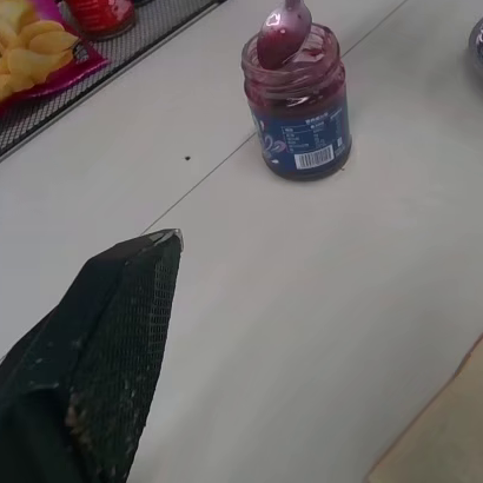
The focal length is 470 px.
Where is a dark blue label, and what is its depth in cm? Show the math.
Position in the image: (310, 144)
Endpoints: (262, 146), (349, 132)
Size in pixels = sqrt((349 - 262)^2 + (146 - 132)^2) = 88 px
True size: about 5.2 cm
Depth = focal length * true size / size in pixels = 470 * 5.2 / 88 = 27.8 cm
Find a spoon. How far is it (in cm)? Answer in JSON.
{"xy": [286, 28], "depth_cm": 23.6}
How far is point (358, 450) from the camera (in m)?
0.189
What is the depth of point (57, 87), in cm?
38.8
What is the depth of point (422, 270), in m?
0.240
